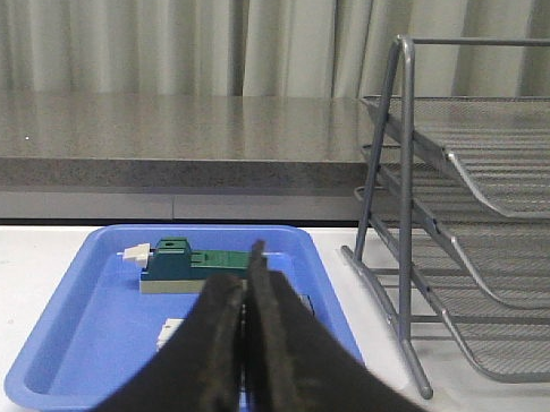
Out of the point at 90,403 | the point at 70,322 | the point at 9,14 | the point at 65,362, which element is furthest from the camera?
the point at 9,14

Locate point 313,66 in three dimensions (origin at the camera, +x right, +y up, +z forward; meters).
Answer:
(0.088, 0.318, 1.258)

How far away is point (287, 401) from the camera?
69 mm

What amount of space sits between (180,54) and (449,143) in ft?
2.679

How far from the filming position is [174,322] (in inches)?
18.26

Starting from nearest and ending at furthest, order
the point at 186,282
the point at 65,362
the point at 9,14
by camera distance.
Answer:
the point at 65,362 → the point at 186,282 → the point at 9,14

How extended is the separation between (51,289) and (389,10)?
37.68 inches

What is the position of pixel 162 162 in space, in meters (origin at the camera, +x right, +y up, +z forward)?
(-0.149, 0.058, 0.730)

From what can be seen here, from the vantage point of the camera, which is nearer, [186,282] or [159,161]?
[186,282]

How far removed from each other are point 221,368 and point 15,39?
1328mm

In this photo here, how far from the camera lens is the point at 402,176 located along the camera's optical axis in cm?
48.2

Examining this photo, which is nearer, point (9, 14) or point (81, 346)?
point (81, 346)

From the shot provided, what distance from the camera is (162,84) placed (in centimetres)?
124.5

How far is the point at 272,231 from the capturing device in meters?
0.688

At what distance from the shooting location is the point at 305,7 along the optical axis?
1203 millimetres

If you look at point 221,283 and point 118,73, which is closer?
point 221,283

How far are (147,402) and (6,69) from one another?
135.4 cm

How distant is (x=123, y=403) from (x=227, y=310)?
0.032 m

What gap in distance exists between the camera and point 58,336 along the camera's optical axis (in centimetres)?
46.7

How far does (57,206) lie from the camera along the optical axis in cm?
74.4

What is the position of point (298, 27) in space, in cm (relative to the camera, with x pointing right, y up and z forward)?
(5.3, 39.4, 121.8)

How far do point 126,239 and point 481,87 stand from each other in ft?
3.256

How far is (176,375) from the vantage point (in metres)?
0.076
